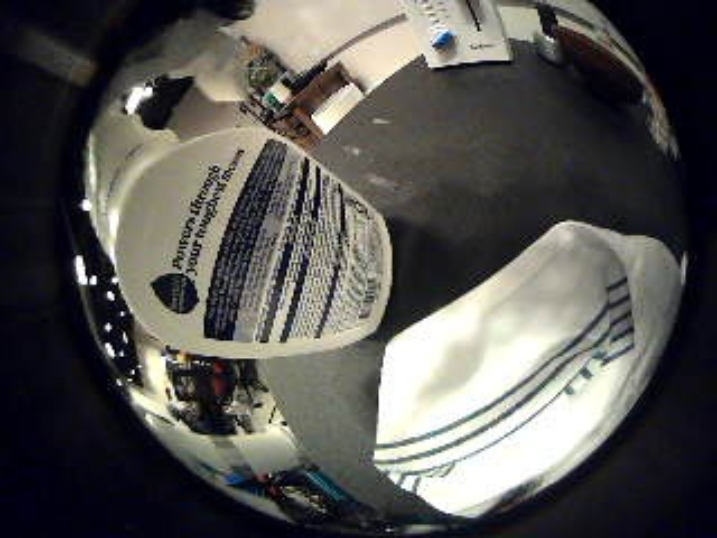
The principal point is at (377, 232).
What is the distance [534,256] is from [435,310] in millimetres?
70

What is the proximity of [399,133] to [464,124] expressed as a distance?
8.1cm

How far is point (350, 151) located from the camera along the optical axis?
0.237 metres

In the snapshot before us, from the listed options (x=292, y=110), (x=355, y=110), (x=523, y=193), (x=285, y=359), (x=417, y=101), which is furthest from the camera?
(x=292, y=110)

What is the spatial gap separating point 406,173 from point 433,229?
0.223 feet

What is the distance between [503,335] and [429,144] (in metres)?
0.175

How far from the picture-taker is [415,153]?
168 mm

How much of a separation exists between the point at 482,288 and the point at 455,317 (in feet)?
0.075

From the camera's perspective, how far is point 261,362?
0.151 m

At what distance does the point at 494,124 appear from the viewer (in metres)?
0.135

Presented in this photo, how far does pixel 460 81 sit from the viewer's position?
19.4cm

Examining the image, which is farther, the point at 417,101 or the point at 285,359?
the point at 417,101

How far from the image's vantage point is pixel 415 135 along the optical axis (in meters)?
0.181

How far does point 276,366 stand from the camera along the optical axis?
0.137 metres

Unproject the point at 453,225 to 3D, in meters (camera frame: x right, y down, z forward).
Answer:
(0.053, -0.001, 0.117)

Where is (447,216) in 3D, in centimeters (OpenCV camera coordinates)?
(5.0, -0.8, 12.3)

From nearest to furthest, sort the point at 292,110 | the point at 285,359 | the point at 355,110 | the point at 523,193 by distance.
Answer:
the point at 523,193 → the point at 285,359 → the point at 355,110 → the point at 292,110

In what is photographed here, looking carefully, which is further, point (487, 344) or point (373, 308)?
point (373, 308)

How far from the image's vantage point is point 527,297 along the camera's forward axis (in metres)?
0.068

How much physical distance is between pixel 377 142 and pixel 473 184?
0.144 m

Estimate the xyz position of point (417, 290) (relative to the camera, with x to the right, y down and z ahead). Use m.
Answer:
(0.025, 0.043, 0.110)

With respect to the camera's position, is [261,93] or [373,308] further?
[261,93]

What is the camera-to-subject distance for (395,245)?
0.134m
